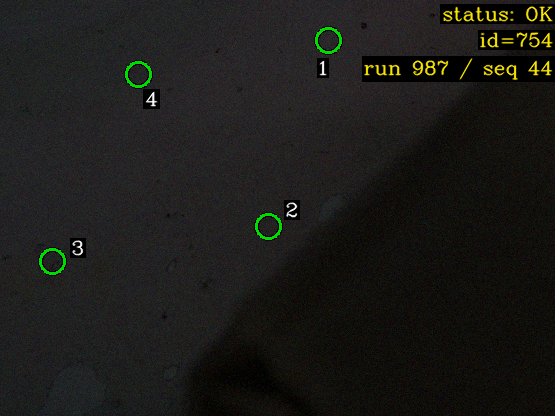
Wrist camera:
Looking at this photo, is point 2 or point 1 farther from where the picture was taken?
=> Point 1
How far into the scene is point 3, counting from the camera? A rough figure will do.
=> 22 centimeters
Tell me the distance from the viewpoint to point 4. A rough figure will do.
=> 26 centimeters
